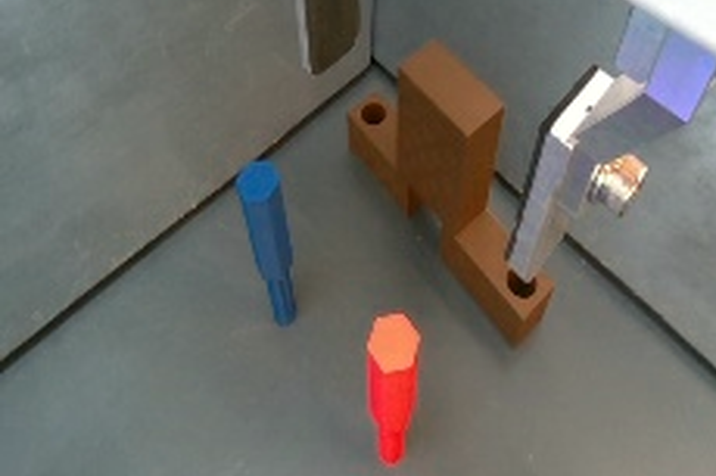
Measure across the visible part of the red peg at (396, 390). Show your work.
True size ≈ 2.1 cm
Opposite edges: (368, 390), (415, 390)
Apparent size = 415 - 368 = 47 px
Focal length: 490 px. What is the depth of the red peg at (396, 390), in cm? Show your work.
Distance from the camera = focal length × true size / apparent size = 490 × 2.1 / 47 = 21.9 cm
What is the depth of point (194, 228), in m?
0.362
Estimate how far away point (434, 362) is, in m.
0.316
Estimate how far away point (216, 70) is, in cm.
36.6
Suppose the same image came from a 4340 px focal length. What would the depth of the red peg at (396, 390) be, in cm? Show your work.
Distance from the camera = focal length × true size / apparent size = 4340 × 2.1 / 47 = 193.9 cm
